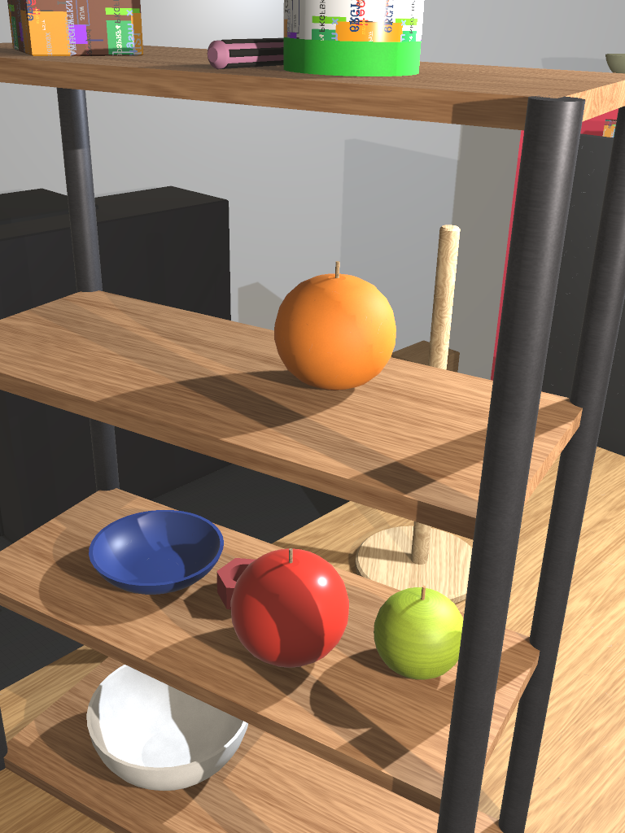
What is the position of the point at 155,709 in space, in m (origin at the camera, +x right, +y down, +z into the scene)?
(-0.145, 0.272, 0.800)

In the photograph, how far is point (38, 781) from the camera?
2.445 ft

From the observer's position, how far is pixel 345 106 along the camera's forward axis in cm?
37.4

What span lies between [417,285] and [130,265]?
1240mm

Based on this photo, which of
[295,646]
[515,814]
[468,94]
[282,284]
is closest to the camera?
[468,94]

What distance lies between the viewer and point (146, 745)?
0.773 m

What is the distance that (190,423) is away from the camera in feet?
1.651

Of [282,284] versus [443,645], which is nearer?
[443,645]

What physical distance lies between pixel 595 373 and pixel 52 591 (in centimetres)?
43.1

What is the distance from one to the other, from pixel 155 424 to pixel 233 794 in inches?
15.33

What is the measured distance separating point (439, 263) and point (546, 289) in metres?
0.540

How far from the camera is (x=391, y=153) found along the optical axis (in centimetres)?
287.9

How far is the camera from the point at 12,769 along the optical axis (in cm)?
76.2

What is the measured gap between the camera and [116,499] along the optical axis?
792 mm

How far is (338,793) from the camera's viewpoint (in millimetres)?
736

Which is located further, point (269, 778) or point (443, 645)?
point (269, 778)

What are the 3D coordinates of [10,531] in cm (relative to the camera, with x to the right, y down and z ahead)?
(-80.0, 30.5, 228.7)

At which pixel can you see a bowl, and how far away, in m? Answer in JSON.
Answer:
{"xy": [159, 732], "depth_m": 0.787}
